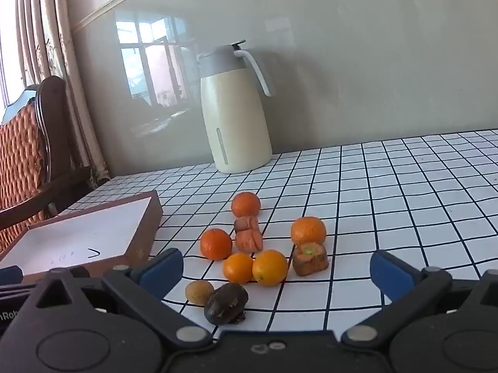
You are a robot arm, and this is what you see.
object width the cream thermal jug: 0.126 m
